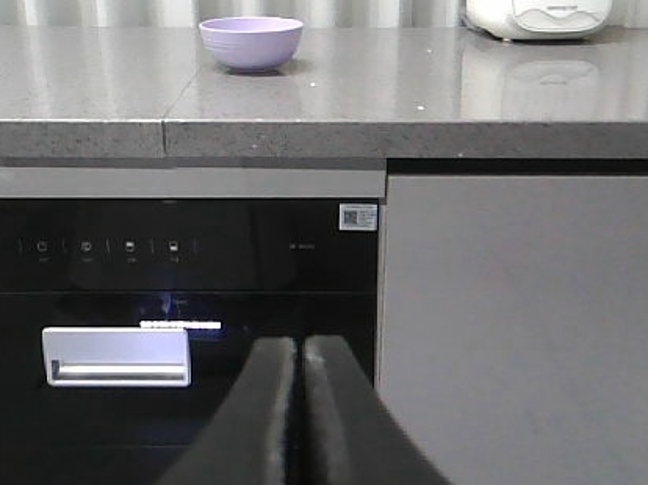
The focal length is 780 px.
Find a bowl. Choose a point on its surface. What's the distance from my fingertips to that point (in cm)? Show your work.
Where the fingertips would meet: pixel (302, 394), depth ≈ 12.0 cm
Bowl: pixel (248, 44), depth ≈ 93.9 cm
Ahead = object depth − fingertip depth = 93.9 − 12.0 = 81.9 cm
Right of the fingertips ≈ -6.5 cm
Down from the fingertips ≈ -21.9 cm
Distance = √(ahead² + right² + down²) = √(81.9² + (-6.5)² + (-21.9)²) = 85.0 cm
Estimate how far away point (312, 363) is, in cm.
10.6
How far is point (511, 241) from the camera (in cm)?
81.8
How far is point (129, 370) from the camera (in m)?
0.891
